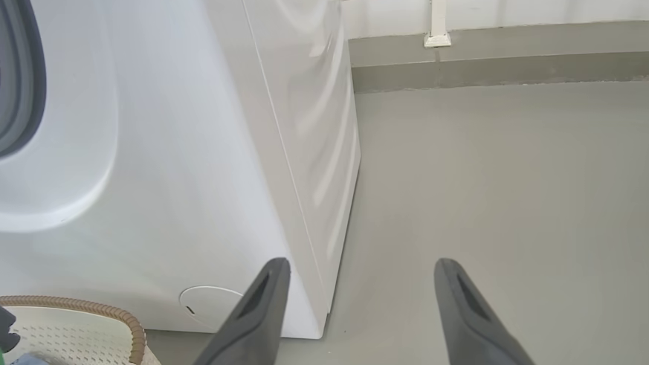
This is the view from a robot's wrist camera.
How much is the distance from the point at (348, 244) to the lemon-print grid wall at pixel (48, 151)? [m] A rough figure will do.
I don't see the lemon-print grid wall anywhere in the frame.

Do you have the washing machine in sight? Reply YES or NO.
YES

0.1 m: is the point at (10, 78) farther than that from the camera? Reply YES or NO.
YES

